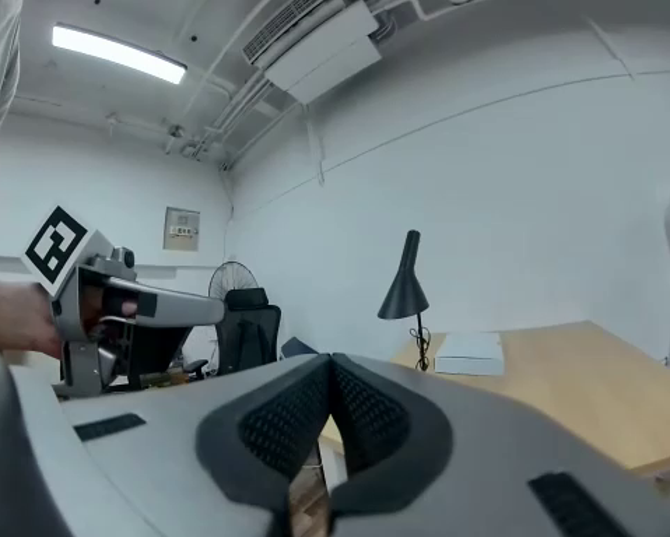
1. What's the distance to pixel (472, 316) from the camera position? [m] Number only.
1.09
2. how far away is the lamp at (403, 292) from pixel (480, 130)
[m] Number only.
1.27
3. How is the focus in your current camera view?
Slightly soft and blurry
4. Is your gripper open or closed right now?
My gripper looks closed, with its fingertips together.
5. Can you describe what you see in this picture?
A white-walled room with a black lamp and a white box on a light wooden desk, a black office chair and a fan behind, and a hand holding a grey device with a black-and-white marker on the left.
